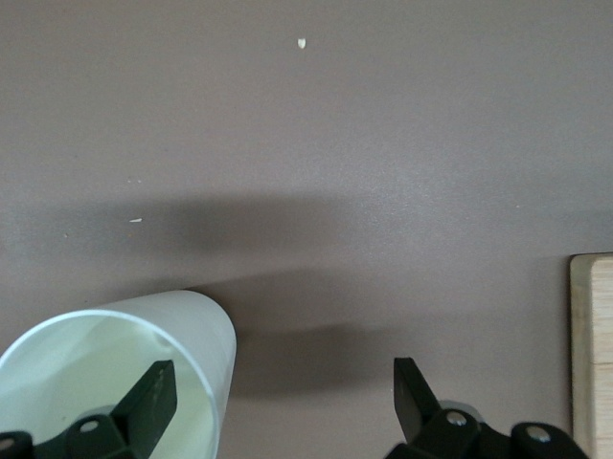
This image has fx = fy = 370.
If this photo were printed as a transparency, would the wooden board at pixel (590, 270) appear on the right or left when viewed face-down?

Left.

Is less or more of the wooden board at pixel (590, 270) found on the photo's right half than on its left half?

More.

